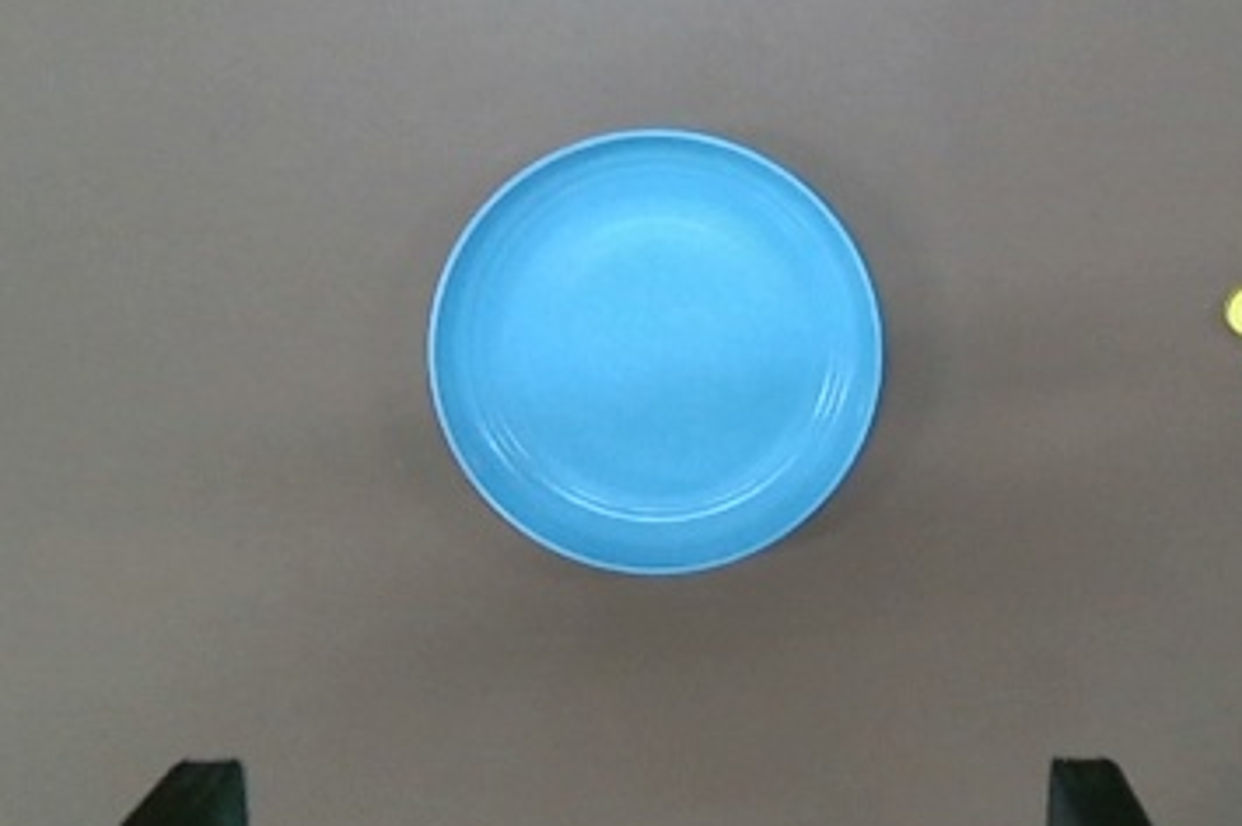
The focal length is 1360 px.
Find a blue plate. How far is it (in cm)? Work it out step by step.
Pixel: (652, 309)
Endpoints: (432, 351), (879, 351)
Size in pixels = 879 - 432 = 447 px
Actual size ≈ 19.7 cm
Distance from the camera = focal length · actual size / size in pixels = 1360 · 19.7 / 447 = 59.9 cm
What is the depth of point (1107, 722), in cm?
64.9
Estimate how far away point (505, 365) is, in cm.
60.9
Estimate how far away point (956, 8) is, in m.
0.601
